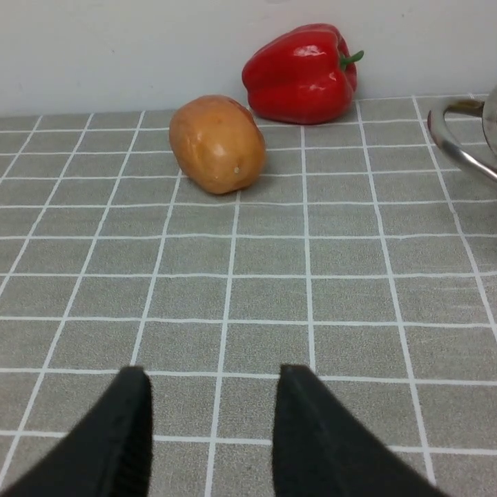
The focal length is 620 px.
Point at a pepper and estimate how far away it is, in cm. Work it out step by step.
Location: (299, 71)
Opposite edges: (246, 63), (356, 81)
Apparent size = √((356 − 246)² + (81 − 63)²) = 111 px
Physical size ≈ 8.9 cm
Depth = focal length × physical size ÷ apparent size = 620 × 8.9 ÷ 111 = 49.7 cm
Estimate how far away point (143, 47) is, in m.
0.53
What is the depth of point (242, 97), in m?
0.55
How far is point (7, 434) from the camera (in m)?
0.29
